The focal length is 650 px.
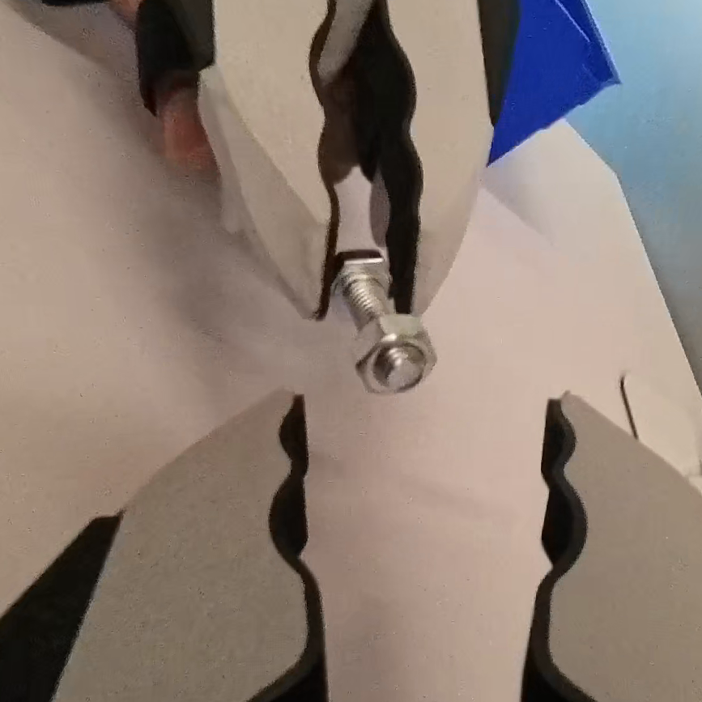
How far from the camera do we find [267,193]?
0.492ft

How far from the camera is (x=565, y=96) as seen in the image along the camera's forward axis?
1.302 feet

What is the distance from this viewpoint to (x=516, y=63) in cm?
38.2

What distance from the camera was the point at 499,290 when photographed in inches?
15.02

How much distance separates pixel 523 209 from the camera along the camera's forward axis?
1.565ft

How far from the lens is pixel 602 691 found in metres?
0.060

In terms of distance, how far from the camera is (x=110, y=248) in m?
0.207

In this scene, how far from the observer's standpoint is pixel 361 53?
18.3cm
